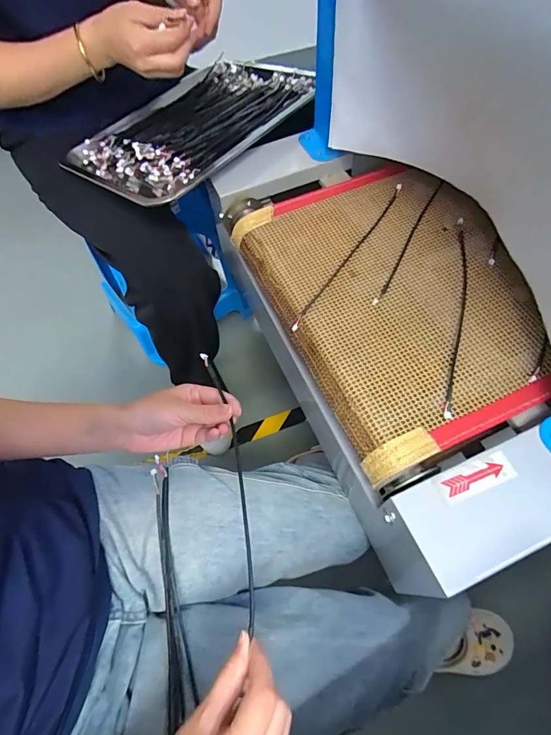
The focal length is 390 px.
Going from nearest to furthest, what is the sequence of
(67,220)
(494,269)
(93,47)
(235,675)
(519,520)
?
(235,675), (519,520), (494,269), (93,47), (67,220)

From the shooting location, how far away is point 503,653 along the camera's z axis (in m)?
0.738

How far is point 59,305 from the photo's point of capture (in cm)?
217.6

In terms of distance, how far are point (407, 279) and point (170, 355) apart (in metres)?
0.428

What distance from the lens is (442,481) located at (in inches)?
13.87

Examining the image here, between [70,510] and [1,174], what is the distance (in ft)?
6.509

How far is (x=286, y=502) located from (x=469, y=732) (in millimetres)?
564

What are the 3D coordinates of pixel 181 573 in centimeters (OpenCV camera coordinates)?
(-9.9, 21.7, 41.2)

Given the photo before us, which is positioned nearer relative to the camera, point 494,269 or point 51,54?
point 494,269

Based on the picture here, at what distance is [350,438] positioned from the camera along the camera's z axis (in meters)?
0.410

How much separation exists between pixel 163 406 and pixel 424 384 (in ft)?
0.873

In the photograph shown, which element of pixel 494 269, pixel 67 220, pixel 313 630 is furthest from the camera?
pixel 67 220

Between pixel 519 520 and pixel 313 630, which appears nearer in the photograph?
pixel 519 520

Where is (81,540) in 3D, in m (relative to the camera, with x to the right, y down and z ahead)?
(-0.179, 0.159, 0.361)

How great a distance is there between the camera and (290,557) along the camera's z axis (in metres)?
0.459

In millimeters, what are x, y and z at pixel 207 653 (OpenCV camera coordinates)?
(-65, 277, 377)

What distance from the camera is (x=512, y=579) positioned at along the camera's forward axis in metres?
0.901

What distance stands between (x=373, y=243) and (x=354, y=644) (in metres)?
0.471

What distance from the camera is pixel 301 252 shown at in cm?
50.8

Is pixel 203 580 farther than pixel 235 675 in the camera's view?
Yes

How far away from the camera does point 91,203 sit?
623 millimetres

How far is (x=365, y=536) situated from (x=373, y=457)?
176mm

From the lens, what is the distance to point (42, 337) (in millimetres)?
2238
